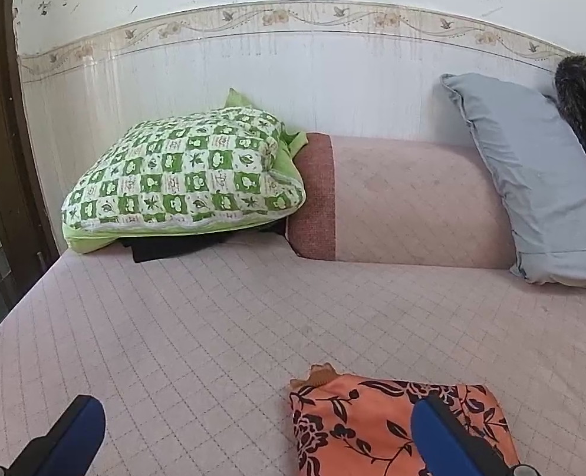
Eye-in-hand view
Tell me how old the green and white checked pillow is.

The photo doesn't show how old the pillow is.

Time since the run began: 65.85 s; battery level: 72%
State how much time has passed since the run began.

65.85 s

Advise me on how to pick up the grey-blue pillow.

Grip a soft edge and lift gently.

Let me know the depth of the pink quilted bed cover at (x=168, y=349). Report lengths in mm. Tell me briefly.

Somewhere near 487 millimetres.

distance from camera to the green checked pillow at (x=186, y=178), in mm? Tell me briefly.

634 millimetres or so.

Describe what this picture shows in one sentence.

A pale pink quilted surface holds several pillows and an orange cloth item with a dark floral print, in front of a white wall with a decorative border.

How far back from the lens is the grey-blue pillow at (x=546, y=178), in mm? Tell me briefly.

About 650 millimetres.

